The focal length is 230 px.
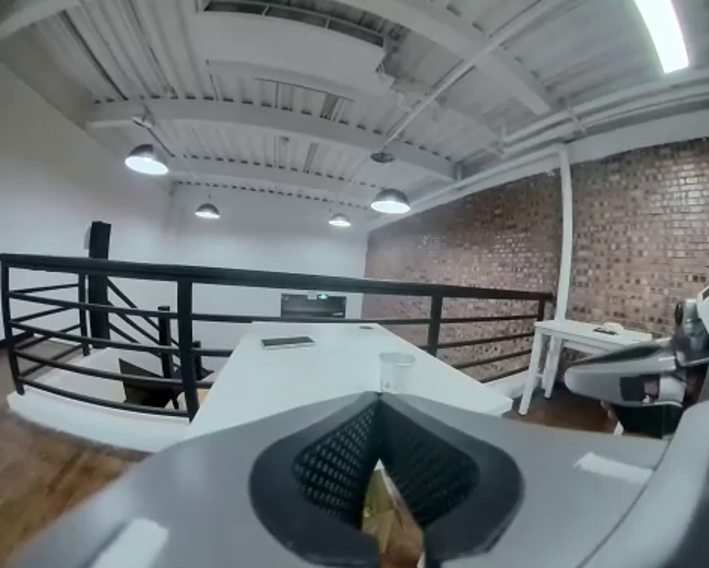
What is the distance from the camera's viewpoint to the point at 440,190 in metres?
3.477

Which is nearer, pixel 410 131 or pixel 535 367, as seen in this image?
pixel 535 367

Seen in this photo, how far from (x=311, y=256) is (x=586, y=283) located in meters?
5.684

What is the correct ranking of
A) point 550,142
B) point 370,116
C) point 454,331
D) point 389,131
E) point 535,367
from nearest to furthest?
point 535,367 < point 550,142 < point 370,116 < point 389,131 < point 454,331

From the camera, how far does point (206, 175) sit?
12.910 ft

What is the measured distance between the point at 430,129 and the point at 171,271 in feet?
10.357

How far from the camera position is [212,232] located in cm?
524.2

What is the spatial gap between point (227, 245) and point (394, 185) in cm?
431.4

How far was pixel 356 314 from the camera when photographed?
7.073 meters

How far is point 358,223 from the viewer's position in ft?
21.140

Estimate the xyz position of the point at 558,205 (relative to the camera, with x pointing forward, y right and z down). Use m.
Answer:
(1.806, 2.166, -0.857)

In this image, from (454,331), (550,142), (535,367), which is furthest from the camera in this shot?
(454,331)

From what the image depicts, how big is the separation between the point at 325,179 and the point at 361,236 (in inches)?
86.30

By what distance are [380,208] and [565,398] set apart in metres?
3.021

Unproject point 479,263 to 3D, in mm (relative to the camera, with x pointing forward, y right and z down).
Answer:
(2850, 1734, -283)

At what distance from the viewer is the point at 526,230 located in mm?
2188

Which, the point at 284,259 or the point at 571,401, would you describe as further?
the point at 284,259

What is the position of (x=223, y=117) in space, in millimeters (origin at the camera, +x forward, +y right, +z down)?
(2234, -1657, -2024)

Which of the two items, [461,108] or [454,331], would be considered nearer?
[461,108]

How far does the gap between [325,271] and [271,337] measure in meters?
5.479

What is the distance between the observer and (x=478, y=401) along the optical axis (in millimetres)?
398

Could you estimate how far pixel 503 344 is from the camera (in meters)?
2.389

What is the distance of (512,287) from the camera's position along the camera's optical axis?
2.341 metres
